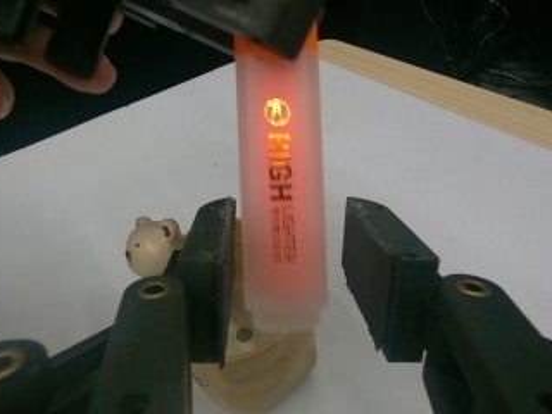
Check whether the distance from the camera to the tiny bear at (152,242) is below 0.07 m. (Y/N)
N

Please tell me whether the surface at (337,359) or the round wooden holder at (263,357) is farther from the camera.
surface at (337,359)

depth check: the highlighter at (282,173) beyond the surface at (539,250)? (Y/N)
N

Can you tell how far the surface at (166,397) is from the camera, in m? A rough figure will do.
0.05

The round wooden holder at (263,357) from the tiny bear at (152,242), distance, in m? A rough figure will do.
0.06

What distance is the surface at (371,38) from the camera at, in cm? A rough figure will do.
150

